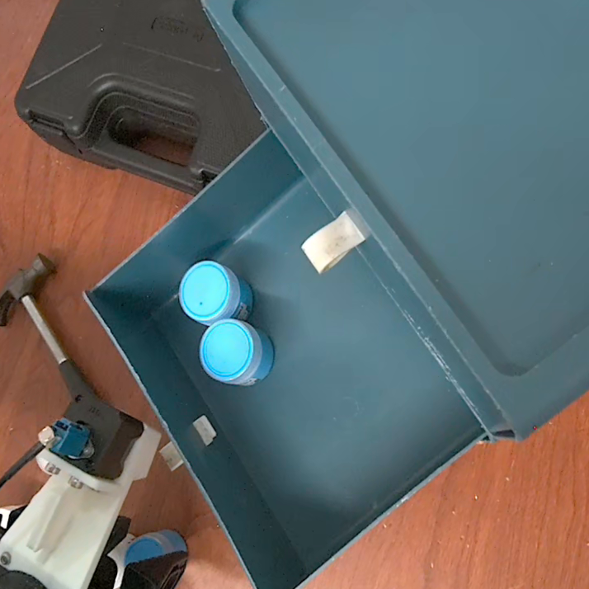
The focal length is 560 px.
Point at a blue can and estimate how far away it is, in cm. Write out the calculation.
Location: (217, 299)
Opposite edges: (182, 279), (249, 312)
Span in the image = sqrt((249 - 182)**2 + (312 - 279)**2) = 75 px
Actual span ~ 4.4 cm
Distance = focal length * actual span / span in the image = 560 * 4.4 / 75 = 32.9 cm
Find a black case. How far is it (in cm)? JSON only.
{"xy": [134, 99], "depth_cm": 40.1}
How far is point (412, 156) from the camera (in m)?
0.183
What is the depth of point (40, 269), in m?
0.452
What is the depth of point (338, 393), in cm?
34.7
